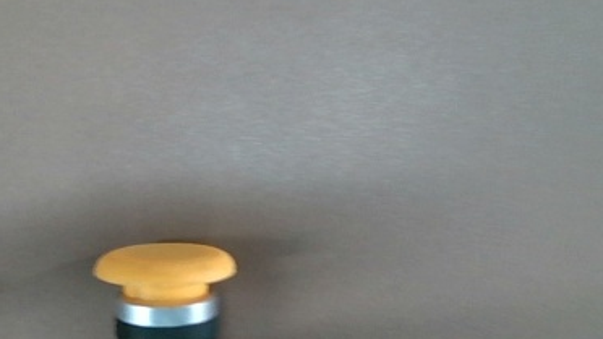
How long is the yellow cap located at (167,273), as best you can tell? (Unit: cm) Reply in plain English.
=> It measures roughly 3.8 centimetres.
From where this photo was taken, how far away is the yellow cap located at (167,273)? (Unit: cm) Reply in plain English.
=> Close to 17.2 centimetres.
